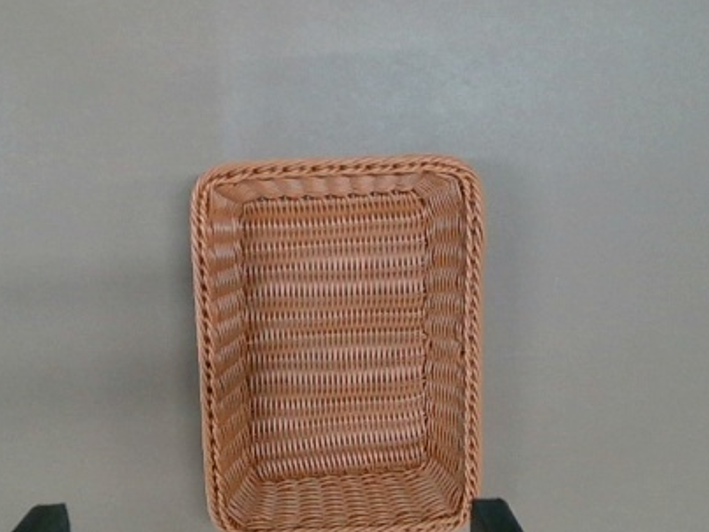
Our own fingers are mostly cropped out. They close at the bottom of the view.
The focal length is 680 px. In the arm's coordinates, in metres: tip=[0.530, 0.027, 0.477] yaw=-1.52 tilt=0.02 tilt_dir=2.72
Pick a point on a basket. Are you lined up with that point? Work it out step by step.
Basket: pixel (339, 164)
Where the gripper would land: (305, 260)
Error right in the picture: about 0.029 m
Error up in the picture: about 0.088 m
Picture right, in the arm's axes = (cos(yaw), sin(yaw)) = (cos(-1.52), sin(-1.52)) = (0.051, -0.999)
Picture up, in the arm's axes = (-sin(yaw), cos(yaw)) = (0.999, 0.051)
Move = error right * picture right + error up * picture up = 0.029 * (0.051, -0.999) + 0.088 * (0.999, 0.051) = (0.089, -0.024) m
Goal = tip + move = (0.530, 0.027) + (0.089, -0.024) = (0.619, 0.003) m
Length of the move = sqrt(0.089^2 + (-0.024)^2) = 0.092 m
Lined up (within 0.02 m)? 0.092 >= 0.02, so no
